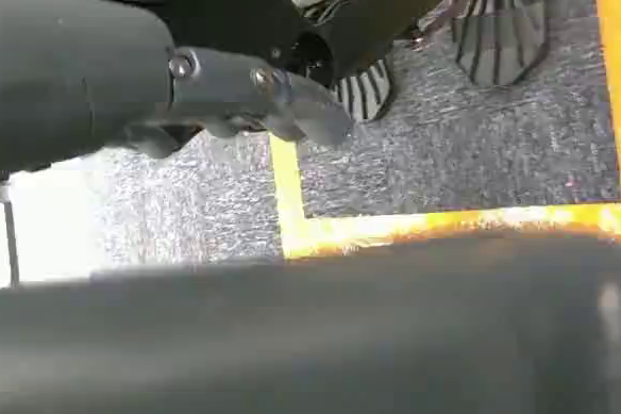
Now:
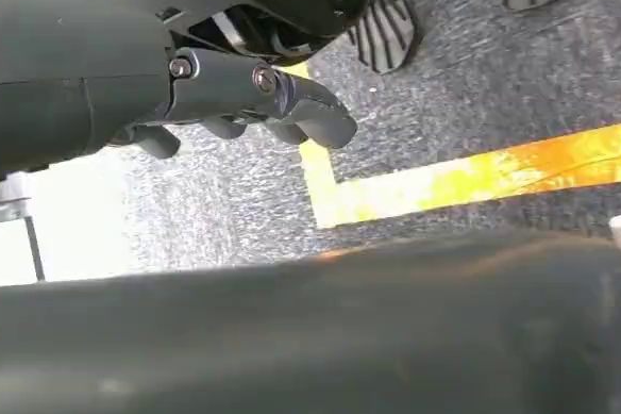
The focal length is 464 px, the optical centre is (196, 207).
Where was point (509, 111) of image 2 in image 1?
[466, 177]
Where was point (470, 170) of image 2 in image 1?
[427, 226]
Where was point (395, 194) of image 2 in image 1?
[357, 236]
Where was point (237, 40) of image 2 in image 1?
hidden
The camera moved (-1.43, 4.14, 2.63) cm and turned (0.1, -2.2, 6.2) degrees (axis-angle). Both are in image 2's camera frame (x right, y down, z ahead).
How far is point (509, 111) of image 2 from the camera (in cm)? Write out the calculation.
In image 1: (466, 177)
Lens distortion: small
With the camera's turn undone = (466, 177) rotated by (-0.1, 2.2, -6.2) degrees = (485, 146)
Disparity in y = 146 − 111 = 35 px
Pixels from centre = 146 − 207 = -61 px
Depth = (focal length × move down − pixels from centre × move ahead) ÷ disparity = (464 × 4.14 − (-61) × 2.63) ÷ 35 = (1920.96 − (-160.43)) ÷ 35 = 2081.39 ÷ 35 = 59.5 cm
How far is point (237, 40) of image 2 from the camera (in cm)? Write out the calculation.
In image 1: hidden, so can't triangulate
Depth ≈ 30.8 cm
